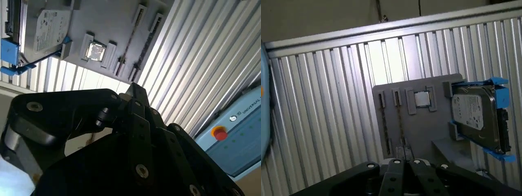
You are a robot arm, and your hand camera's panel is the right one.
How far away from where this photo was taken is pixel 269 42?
35.8 centimetres

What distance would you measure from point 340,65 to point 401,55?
0.141 metres

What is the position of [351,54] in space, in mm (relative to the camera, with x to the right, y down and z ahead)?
(-93, -103, 365)

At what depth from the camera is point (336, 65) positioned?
1.200 feet

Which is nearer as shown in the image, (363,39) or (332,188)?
(332,188)

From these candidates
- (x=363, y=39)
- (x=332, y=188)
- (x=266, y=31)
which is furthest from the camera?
(x=266, y=31)

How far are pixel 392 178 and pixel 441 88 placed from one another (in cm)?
30.6

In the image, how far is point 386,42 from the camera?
363mm

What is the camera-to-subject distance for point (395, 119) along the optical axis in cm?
36.6

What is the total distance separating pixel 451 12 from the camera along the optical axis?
35.9cm

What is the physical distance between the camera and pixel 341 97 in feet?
1.221

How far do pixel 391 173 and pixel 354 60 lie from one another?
0.312m

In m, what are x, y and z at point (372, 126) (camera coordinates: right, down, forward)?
(-0.044, 0.061, 0.376)

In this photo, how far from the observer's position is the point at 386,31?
362 millimetres

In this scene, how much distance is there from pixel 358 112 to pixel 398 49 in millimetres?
169

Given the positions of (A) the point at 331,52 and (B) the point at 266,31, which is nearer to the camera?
(A) the point at 331,52

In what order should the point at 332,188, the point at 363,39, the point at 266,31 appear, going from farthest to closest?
the point at 266,31
the point at 363,39
the point at 332,188

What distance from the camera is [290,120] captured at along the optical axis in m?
0.371

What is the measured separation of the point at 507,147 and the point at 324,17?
932 millimetres

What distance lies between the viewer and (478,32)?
0.368 m

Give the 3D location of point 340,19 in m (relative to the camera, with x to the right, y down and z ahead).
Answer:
(-0.263, -0.412, 0.823)

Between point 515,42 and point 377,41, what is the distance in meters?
0.318

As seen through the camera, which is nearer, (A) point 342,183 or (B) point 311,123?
(A) point 342,183
